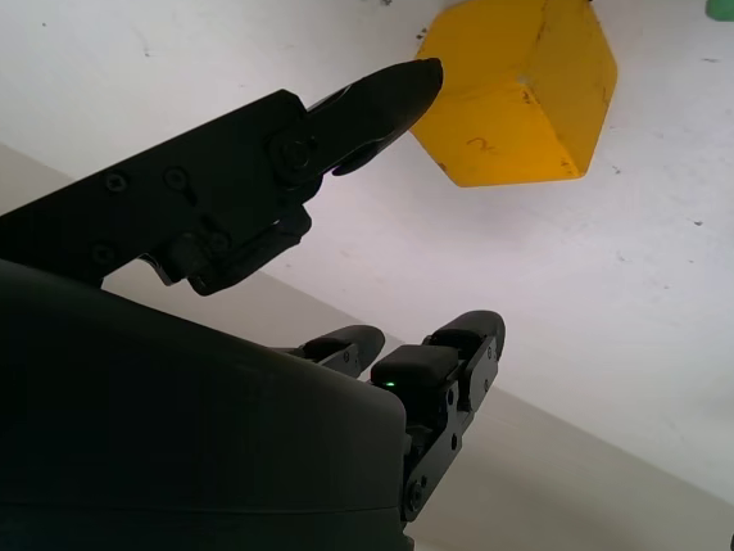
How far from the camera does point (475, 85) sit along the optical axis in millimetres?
145

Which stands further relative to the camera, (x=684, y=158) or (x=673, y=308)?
(x=673, y=308)

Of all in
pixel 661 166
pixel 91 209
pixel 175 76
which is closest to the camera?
pixel 91 209

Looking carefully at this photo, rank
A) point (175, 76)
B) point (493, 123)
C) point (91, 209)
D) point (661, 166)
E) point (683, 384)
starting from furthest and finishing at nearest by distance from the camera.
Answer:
point (683, 384), point (175, 76), point (661, 166), point (493, 123), point (91, 209)

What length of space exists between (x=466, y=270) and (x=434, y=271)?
35 millimetres

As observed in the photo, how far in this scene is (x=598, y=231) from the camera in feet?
0.874

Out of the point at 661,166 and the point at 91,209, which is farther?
the point at 661,166

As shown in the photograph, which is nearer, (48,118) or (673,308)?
(673,308)

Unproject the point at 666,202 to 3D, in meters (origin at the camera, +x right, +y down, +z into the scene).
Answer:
(0.135, -0.033, 0.226)

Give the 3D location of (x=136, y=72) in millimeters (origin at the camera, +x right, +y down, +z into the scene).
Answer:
(-150, -132, 324)

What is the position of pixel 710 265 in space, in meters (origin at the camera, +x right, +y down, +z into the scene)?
(0.174, -0.005, 0.253)

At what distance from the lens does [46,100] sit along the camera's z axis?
0.443 metres

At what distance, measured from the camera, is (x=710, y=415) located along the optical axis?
444 mm

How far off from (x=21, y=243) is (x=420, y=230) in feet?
0.985

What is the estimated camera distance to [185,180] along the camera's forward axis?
0.080 meters

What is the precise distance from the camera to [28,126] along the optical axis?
0.539 m

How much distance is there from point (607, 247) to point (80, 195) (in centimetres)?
26.8

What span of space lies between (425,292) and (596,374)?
0.178 m

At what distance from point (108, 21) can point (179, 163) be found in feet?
0.882

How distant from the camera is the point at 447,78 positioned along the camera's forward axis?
156mm

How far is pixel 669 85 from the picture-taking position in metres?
0.173

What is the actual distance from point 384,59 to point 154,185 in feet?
0.547

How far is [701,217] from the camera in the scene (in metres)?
0.225
